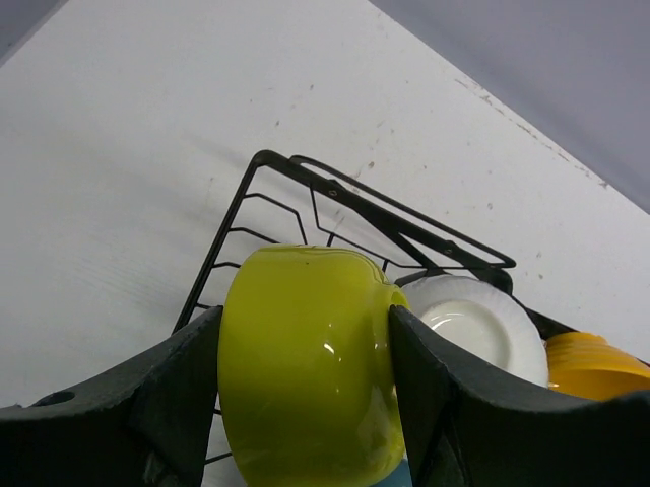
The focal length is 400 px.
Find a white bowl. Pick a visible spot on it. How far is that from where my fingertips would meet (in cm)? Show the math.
Where the fingertips would meet: at (309, 312), depth ≈ 14.8 cm
White bowl: at (468, 311), depth ≈ 22.0 cm
Ahead = object depth - fingertip depth = 22.0 - 14.8 = 7.2 cm
Right of the fingertips ≈ 8.5 cm
Down from the fingertips ≈ 1.2 cm
Distance = √(ahead² + right² + down²) = √(7.2² + 8.5² + 1.2²) = 11.2 cm
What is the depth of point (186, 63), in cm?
36.6
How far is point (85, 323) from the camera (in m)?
0.287
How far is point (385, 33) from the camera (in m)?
0.477
